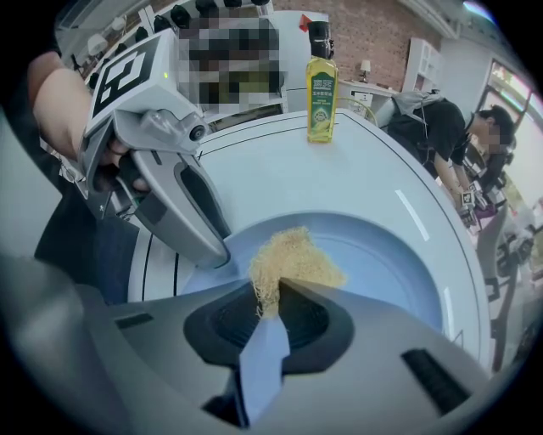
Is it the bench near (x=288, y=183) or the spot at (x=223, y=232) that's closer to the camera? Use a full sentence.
When the bench near (x=288, y=183) and the spot at (x=223, y=232) are compared by distance to the camera, the closer is the spot at (x=223, y=232).
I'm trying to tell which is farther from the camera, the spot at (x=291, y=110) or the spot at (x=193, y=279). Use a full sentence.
Between the spot at (x=291, y=110) and the spot at (x=193, y=279), the greater distance from the camera belongs to the spot at (x=291, y=110).
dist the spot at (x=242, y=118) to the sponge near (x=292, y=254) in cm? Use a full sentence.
The spot at (x=242, y=118) and the sponge near (x=292, y=254) sit about 206.8 cm from each other.
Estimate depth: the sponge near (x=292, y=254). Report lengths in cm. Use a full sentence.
Measured from the camera, the sponge near (x=292, y=254) is 11.2 cm away.
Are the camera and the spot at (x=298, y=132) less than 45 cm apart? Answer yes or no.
yes
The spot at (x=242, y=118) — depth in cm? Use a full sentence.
As far as I can tell, the spot at (x=242, y=118) is 155.3 cm from the camera.
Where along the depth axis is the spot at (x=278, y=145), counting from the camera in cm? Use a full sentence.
The depth of the spot at (x=278, y=145) is 24.4 cm.
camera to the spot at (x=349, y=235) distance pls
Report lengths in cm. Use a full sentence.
Measured from the camera, the spot at (x=349, y=235) is 11.5 cm away.
